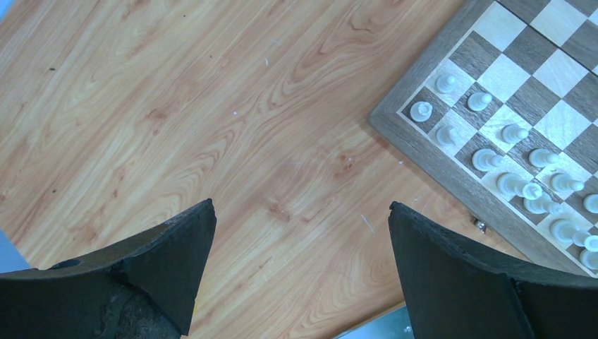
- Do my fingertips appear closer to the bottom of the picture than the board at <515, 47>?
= Yes.
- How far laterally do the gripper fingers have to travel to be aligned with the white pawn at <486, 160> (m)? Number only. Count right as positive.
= 0.152
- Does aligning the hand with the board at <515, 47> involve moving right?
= Yes.
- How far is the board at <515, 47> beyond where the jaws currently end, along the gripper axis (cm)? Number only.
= 16.1
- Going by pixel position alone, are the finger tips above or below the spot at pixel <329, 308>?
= Above.
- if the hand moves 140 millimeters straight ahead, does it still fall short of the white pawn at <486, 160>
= No.
